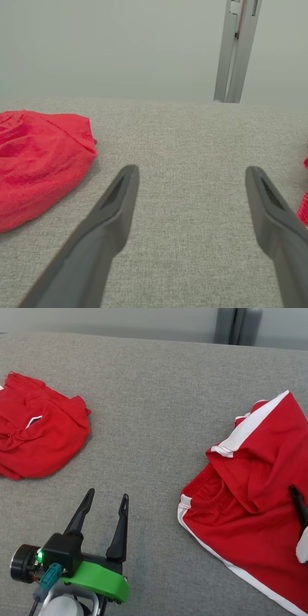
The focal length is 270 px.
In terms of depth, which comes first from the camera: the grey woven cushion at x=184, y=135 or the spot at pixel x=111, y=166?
The spot at pixel x=111, y=166.
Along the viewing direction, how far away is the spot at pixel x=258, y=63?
Roughly 67.9 cm.
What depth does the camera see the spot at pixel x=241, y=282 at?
Roughly 17.8 cm.
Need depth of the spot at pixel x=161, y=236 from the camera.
Roughly 20.9 cm.
